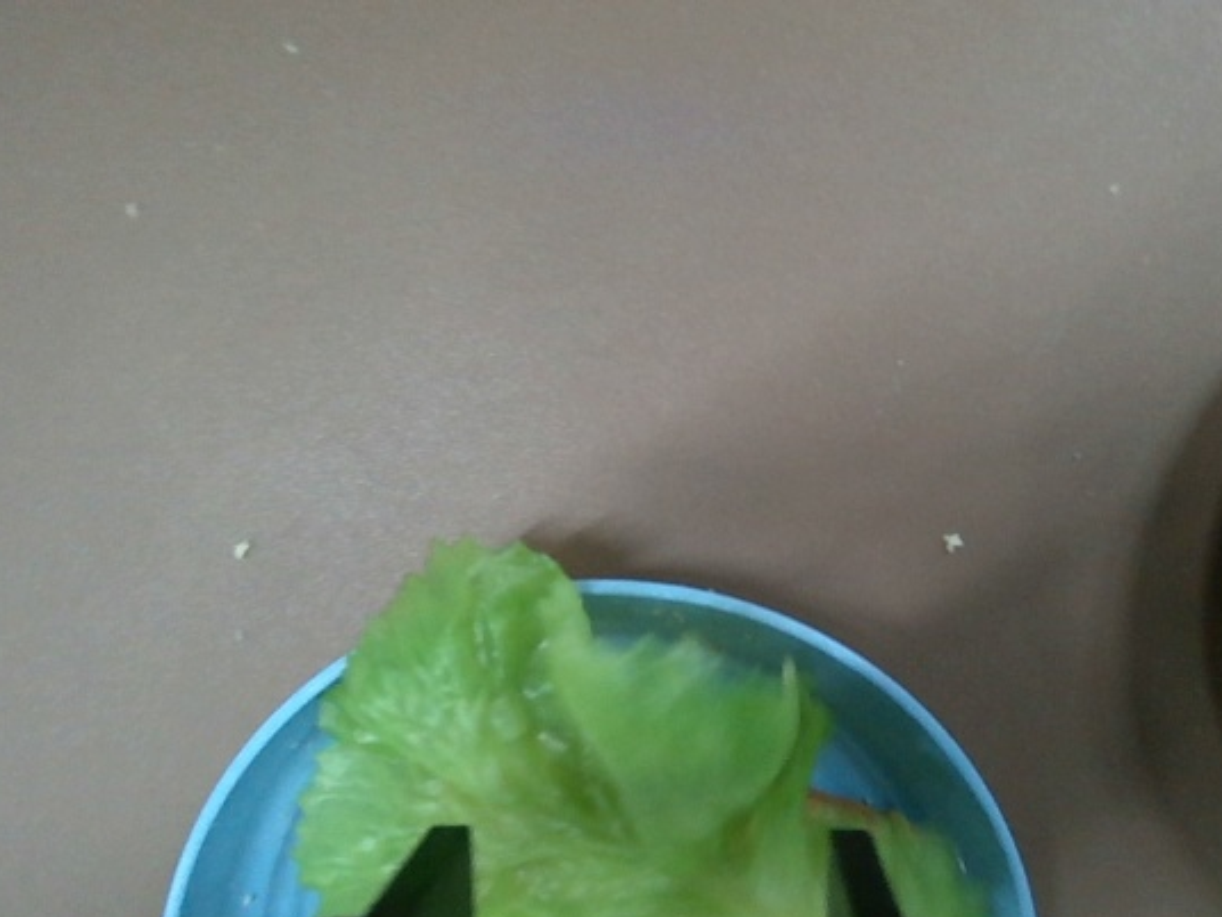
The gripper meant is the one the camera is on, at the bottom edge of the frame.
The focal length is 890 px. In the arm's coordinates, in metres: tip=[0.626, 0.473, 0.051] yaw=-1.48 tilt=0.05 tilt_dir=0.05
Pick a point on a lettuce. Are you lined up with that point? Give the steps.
Lettuce: at (598, 822)
Where the gripper would land: (659, 850)
Error right in the picture ≈ -0.012 m
Error up in the picture ≈ 0.006 m
Picture right, in the arm's axes = (cos(yaw), sin(yaw)) = (cos(-1.48), sin(-1.48)) = (0.091, -0.996)
Picture up, in the arm's axes = (-sin(yaw), cos(yaw)) = (0.996, 0.091)
Move = error right × picture right + error up × picture up = -0.012 × (0.091, -0.996) + 0.006 × (0.996, 0.091) = (0.005, 0.012) m
Target = tip + move = (0.626, 0.473) + (0.005, 0.012) = (0.631, 0.485) m
Distance to move = √(0.005² + 0.012²) = 0.013 m
Lined up (within 0.02 m)? 0.013 < 0.02, so yes
